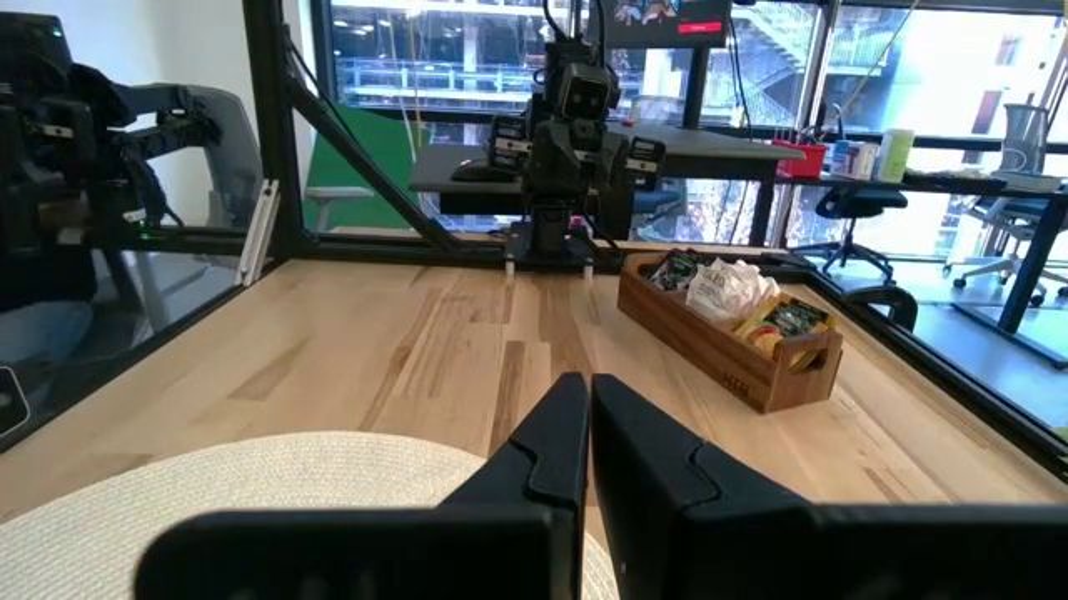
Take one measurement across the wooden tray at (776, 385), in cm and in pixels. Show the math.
Physical span ≈ 23.6 cm
Opposite edges: (619, 290), (832, 387)
Apparent span = √((832 − 619)² + (387 − 290)²) = 234 px
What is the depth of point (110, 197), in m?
0.72
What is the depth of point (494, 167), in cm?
57.9
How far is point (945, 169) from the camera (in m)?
2.46
